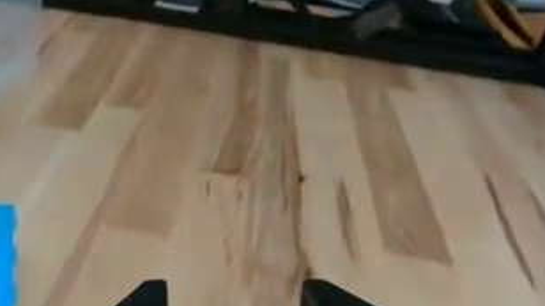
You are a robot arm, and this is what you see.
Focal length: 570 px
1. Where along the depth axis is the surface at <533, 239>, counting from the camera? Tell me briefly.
16.6 inches from the camera.
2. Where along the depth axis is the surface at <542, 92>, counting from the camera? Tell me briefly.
27.5 inches from the camera.
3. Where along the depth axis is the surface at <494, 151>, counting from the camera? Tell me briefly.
21.2 inches from the camera.
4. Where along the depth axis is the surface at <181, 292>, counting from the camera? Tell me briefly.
11.9 inches from the camera.
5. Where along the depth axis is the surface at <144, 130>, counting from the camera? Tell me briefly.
17.7 inches from the camera.
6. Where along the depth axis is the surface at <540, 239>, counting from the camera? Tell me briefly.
16.6 inches from the camera.
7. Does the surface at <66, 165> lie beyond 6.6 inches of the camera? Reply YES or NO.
YES.
